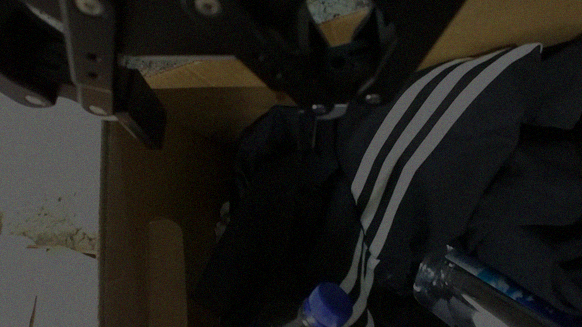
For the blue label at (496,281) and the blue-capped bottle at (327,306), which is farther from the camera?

the blue label

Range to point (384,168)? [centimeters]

around 30.0 centimetres

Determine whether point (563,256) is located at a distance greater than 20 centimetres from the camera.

yes

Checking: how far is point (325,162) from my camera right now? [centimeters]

around 31.7 centimetres

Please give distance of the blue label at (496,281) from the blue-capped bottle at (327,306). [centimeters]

around 15.2 centimetres

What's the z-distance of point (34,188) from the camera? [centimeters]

around 64.0 centimetres

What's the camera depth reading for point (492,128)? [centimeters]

around 25.1 centimetres

